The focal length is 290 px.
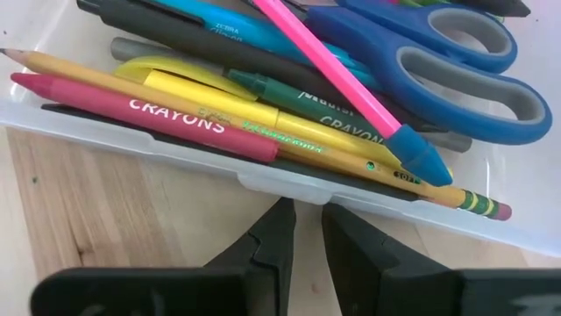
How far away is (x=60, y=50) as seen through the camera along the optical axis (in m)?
0.115

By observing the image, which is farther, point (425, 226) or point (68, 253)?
point (425, 226)

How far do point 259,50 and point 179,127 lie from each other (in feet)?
0.128

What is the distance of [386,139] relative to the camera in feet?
0.306

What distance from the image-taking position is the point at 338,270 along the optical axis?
83 millimetres

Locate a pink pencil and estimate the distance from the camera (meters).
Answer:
(337, 74), 0.093 meters

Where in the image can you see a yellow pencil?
(258, 129)

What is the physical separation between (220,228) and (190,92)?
51mm

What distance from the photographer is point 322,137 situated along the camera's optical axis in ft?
0.340

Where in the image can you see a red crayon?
(150, 115)

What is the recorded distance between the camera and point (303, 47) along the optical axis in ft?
0.313

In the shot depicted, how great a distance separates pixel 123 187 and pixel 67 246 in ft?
0.085

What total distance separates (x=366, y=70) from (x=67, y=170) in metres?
0.118

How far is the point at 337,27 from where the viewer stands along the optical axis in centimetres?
10.5

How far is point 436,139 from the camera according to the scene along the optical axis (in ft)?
0.385

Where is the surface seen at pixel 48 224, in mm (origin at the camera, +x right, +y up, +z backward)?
(-81, -22, -98)

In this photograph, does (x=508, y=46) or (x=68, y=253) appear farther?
(x=508, y=46)

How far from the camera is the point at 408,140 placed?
91mm

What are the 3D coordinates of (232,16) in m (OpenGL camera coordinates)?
(-0.017, 0.052, -0.102)
